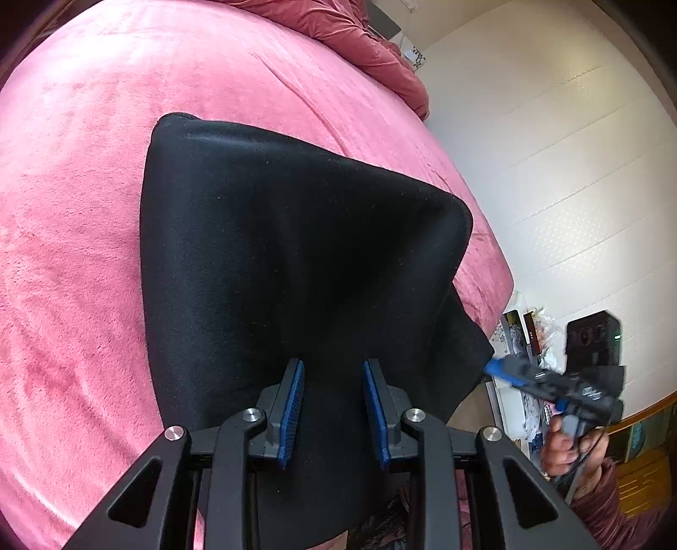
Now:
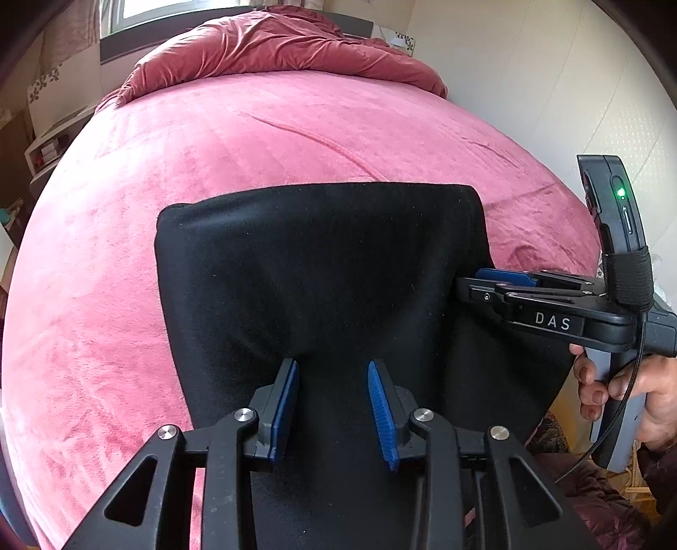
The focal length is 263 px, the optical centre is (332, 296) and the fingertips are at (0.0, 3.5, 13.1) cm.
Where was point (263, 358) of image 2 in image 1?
[256, 302]
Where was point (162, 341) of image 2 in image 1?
[119, 256]
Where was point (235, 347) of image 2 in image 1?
[226, 286]
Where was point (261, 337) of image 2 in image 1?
[260, 281]
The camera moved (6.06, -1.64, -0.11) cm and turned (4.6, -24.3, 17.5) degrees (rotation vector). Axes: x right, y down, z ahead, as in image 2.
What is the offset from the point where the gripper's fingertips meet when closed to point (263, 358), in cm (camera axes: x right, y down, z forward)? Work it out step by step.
In image 1: (256, 302)
Lens distortion: small
With the camera's turn undone = (256, 302) rotated by (-4.6, 24.3, -17.5) degrees = (376, 328)
Shift in x = 376 - 263 = 113 px
Pixels from centre = 376 - 332 = 44 px
Depth = (focal length × move right - pixels from centre × move ahead) / shift = (263 × 6.06 - 44 × (-0.11)) / 113 = (1593.78 - (-4.84)) / 113 = 1598.62 / 113 = 14.1 cm
Right of the camera ≈ -3.9 cm
Down from the camera ≈ 3.5 cm
From the fingertips = (right, down, depth) - fingertips = (-3.9, 3.5, 14.1) - (0.0, 3.5, 13.1) = (-3.9, 0.0, 1.0) cm
Would the fingertips close on that exact spot? maybe
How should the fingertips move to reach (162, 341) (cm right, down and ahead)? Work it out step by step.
In image 1: (119, 256)
Lens distortion: too large to triangulate
Estimated depth ≈ 17.2 cm
Right of the camera ≈ -13.3 cm
Down from the camera ≈ 3.6 cm
From the fingertips = (right, down, depth) - fingertips = (-13.3, 3.6, 17.2) - (0.0, 3.5, 13.1) = (-13.3, 0.1, 4.1) cm
Would the fingertips close on that exact spot? no
